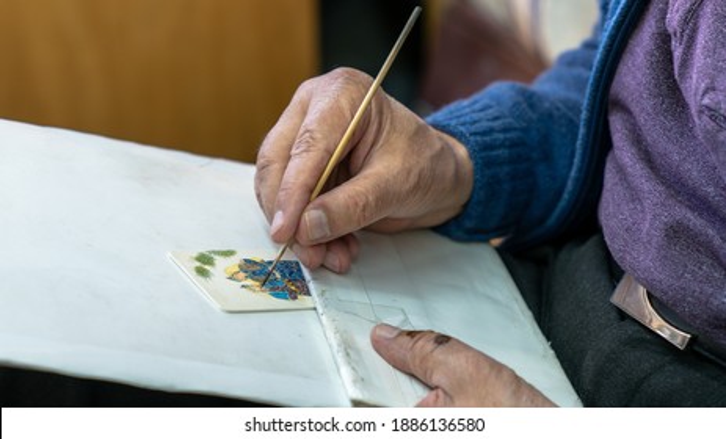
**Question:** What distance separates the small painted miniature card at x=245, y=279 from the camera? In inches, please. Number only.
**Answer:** 31.3

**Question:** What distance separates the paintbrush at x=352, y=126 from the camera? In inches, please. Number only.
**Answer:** 32.2

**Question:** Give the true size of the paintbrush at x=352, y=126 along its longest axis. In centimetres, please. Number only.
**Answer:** 16.8

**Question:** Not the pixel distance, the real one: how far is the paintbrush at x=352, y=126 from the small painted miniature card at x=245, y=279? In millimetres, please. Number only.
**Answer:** 99

